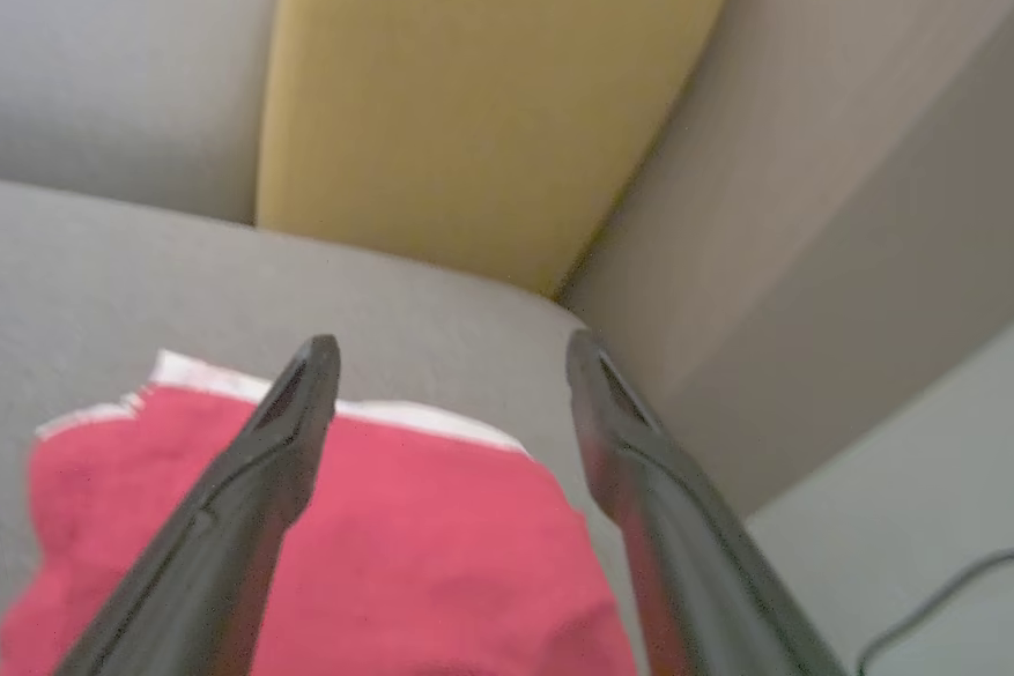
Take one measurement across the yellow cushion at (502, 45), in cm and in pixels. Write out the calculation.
Real span: about 29.6 cm
Edges: (280, 5), (685, 78)
Span in pixels = sqrt((685 - 280)^2 + (78 - 5)^2) = 412 px
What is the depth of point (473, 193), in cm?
45.3
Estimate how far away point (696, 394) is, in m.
0.423
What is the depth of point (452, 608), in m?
0.166
